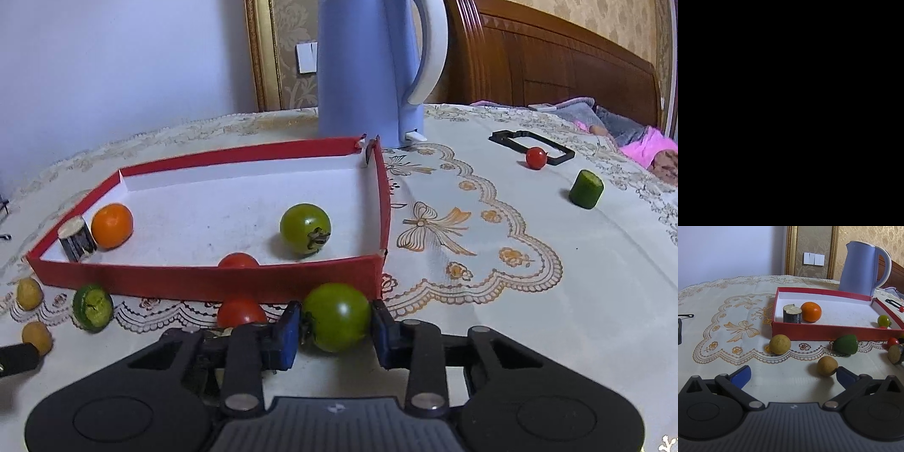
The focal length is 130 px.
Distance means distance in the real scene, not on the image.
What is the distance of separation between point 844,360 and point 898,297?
1465 millimetres

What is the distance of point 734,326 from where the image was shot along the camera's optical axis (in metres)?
0.23

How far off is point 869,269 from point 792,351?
0.43 m

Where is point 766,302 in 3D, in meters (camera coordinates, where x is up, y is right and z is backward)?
(0.094, -0.064, -0.324)

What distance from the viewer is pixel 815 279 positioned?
596 mm

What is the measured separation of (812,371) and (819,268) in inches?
36.76

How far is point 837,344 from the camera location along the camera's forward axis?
186mm

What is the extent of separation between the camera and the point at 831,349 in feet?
0.65

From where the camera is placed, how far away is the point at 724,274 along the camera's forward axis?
76.6 centimetres

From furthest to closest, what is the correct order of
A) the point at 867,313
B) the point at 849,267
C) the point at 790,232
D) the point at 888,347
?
the point at 790,232, the point at 849,267, the point at 867,313, the point at 888,347

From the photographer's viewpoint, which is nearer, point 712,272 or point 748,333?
point 748,333

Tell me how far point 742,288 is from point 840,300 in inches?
13.47

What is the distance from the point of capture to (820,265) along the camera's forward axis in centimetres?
85.1

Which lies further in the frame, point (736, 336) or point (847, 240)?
point (847, 240)

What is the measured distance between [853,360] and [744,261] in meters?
0.93

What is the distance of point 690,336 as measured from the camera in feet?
0.66

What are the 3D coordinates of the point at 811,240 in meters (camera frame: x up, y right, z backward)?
(0.697, 0.141, -0.721)

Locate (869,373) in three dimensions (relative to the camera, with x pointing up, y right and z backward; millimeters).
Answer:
(-51, 116, -160)

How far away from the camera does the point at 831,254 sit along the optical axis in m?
0.81

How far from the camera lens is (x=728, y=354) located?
0.17 metres

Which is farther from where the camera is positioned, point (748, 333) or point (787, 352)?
point (748, 333)

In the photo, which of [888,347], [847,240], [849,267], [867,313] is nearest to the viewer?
[888,347]

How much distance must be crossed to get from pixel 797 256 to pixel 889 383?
928 millimetres
